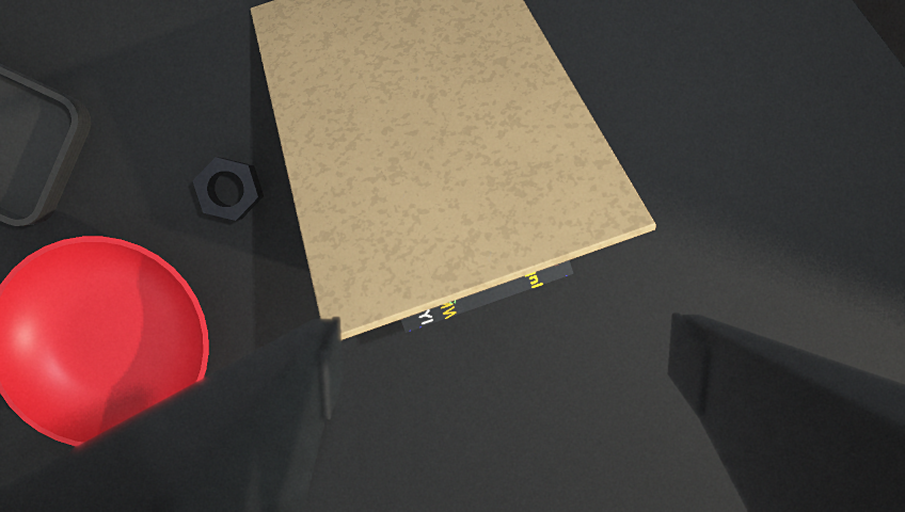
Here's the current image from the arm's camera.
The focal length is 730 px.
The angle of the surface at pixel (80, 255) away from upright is 40°.
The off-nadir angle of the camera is 8°.
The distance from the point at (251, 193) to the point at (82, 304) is 12.0 cm.
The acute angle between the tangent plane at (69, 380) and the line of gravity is 64°.
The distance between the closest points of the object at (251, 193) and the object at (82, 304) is 3.4 cm.
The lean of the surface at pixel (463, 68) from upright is 49°.
